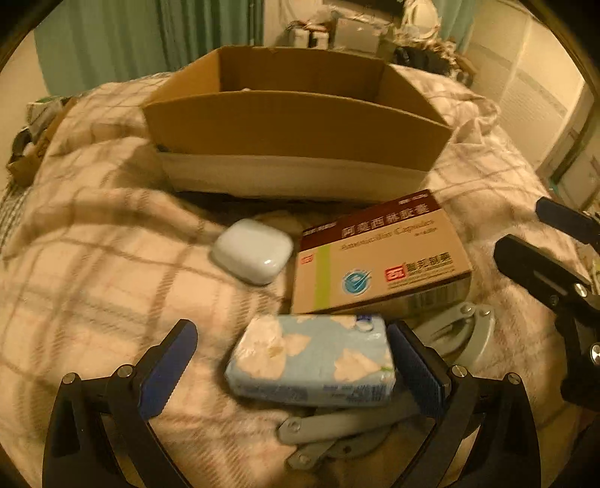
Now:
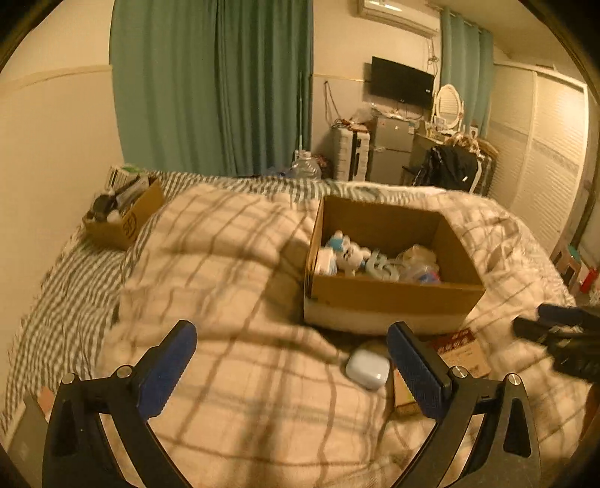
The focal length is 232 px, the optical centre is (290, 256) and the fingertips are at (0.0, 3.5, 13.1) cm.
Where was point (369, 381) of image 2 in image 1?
[249, 269]
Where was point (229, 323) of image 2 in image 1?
[63, 200]
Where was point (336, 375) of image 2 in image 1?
[196, 259]
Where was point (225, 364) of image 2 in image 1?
[47, 250]
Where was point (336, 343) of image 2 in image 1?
[216, 215]
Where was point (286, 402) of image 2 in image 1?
[84, 294]
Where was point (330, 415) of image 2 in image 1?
[151, 323]
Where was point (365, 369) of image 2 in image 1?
[243, 250]
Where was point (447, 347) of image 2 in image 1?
[389, 217]
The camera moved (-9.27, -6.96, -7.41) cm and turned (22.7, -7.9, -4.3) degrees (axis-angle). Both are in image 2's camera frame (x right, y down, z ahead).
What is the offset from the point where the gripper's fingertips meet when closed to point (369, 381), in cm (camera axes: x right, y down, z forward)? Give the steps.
Same point in image 1: (249, 269)
Lens distortion: too large to triangulate
Estimated depth ≈ 20.8 cm
Right of the camera ≈ 8.3 cm
Down from the camera ≈ 13.1 cm
Offset = (right, down, depth) - fingertips = (8.3, 13.1, 20.8) - (0.0, 3.5, 13.1) = (8.3, 9.6, 7.7) cm
Between the fingers? no
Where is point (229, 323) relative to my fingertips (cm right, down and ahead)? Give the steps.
Same point in image 1: (63, 200)
Lens distortion: too large to triangulate
Estimated depth ≈ 21.1 cm
Right of the camera ≈ -5.9 cm
Down from the camera ≈ 6.4 cm
Offset = (right, down, depth) - fingertips = (-5.9, 6.4, 21.1) - (0.0, 3.5, 13.1) = (-5.9, 2.9, 8.0) cm
Between the fingers? no
